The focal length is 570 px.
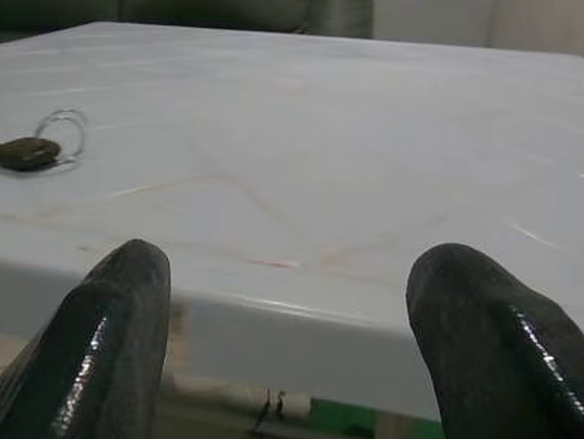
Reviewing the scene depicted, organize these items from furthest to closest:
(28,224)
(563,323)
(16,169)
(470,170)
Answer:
1. (470,170)
2. (16,169)
3. (28,224)
4. (563,323)

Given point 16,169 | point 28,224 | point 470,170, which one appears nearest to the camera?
point 28,224

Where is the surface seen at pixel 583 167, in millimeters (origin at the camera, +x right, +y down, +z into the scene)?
(196, -35, 411)

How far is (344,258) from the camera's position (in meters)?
0.257

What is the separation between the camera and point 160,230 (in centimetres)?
26.7

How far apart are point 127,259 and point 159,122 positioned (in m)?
0.359

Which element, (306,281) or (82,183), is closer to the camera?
(306,281)

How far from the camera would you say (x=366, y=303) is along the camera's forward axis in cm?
22.4

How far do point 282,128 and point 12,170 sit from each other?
0.663 feet

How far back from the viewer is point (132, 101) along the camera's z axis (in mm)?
482

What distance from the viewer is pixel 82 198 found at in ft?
0.952

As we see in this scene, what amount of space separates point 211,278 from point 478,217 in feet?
0.510

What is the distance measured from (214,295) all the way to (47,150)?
0.166 metres

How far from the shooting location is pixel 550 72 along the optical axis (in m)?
0.783

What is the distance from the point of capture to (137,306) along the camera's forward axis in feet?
0.244

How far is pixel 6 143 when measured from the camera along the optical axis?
327mm

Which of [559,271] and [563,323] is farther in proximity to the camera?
[559,271]

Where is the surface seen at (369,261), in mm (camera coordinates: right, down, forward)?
(33, 18, 257)

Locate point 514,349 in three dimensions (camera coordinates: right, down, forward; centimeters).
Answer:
(2.6, 1.5, 7.1)

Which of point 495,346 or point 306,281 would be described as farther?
point 306,281

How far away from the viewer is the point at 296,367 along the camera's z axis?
218mm

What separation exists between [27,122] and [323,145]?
0.693ft

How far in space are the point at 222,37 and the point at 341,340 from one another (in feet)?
2.424
